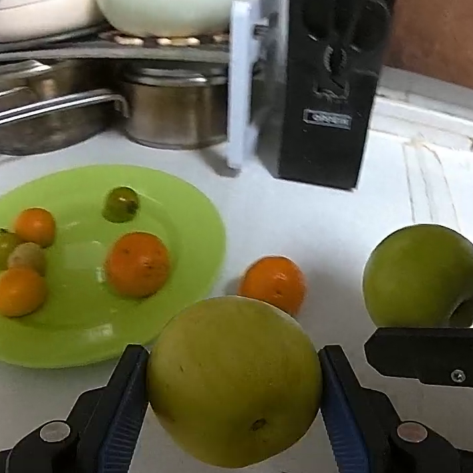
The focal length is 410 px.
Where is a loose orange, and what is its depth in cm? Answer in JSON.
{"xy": [274, 284], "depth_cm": 24.4}
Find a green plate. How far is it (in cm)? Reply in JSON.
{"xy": [84, 324], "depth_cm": 24.5}
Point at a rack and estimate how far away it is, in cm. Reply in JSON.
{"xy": [93, 52], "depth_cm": 34.0}
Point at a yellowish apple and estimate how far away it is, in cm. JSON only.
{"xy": [234, 381], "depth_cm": 9.6}
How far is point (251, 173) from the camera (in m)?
0.409
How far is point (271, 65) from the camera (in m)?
0.453
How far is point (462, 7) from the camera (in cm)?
36.5
